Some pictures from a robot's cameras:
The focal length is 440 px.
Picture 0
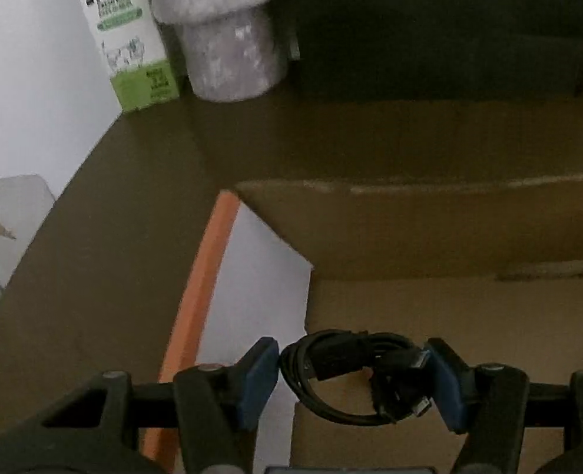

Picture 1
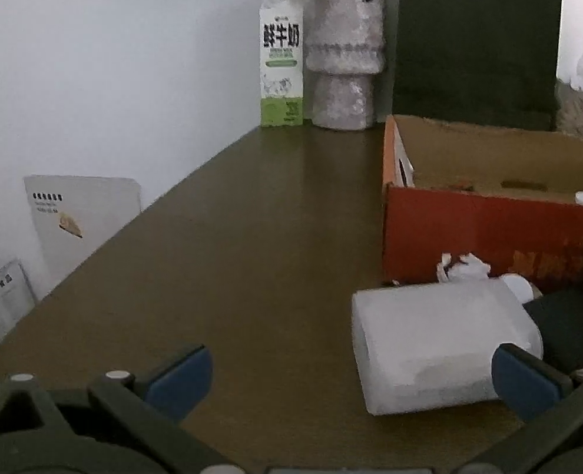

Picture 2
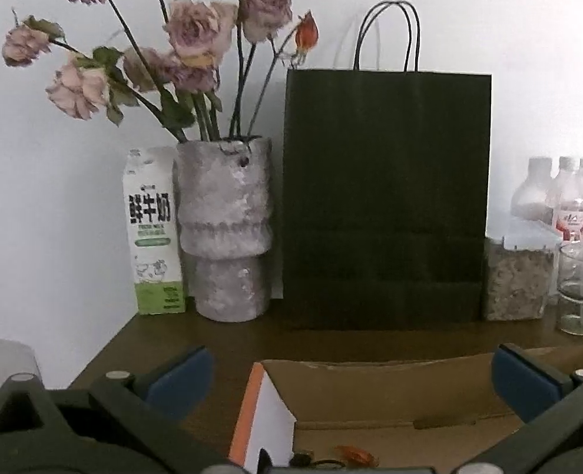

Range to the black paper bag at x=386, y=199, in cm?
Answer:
Around 52 cm.
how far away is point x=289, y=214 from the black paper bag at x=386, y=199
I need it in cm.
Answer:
My estimate is 12 cm.
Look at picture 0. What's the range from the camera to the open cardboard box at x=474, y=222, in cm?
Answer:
About 20 cm.
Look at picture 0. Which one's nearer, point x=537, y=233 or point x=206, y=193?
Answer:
Point x=537, y=233 is closest.
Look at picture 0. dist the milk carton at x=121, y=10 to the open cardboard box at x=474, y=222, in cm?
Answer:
Best guess: 39 cm.
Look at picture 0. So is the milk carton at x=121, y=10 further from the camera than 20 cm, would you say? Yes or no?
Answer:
yes
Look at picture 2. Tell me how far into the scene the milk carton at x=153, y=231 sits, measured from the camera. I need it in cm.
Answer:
Looks like 59 cm.
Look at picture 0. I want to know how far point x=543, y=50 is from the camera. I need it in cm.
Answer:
Depth: 30 cm.
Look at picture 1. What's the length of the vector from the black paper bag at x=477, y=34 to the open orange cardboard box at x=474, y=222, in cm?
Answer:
Best guess: 46 cm.
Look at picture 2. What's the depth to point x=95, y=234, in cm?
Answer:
The depth is 71 cm.
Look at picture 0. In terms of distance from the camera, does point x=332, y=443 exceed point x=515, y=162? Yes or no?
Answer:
no
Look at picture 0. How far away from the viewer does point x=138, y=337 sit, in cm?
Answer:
Roughly 25 cm from the viewpoint.
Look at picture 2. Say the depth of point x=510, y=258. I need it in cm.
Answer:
Roughly 52 cm.
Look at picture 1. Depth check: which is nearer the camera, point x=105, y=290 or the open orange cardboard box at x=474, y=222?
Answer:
It looks like the open orange cardboard box at x=474, y=222 is nearer.
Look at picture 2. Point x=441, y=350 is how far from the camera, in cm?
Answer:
About 50 cm from the camera.
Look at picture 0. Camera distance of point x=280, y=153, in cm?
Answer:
I'd say 35 cm.
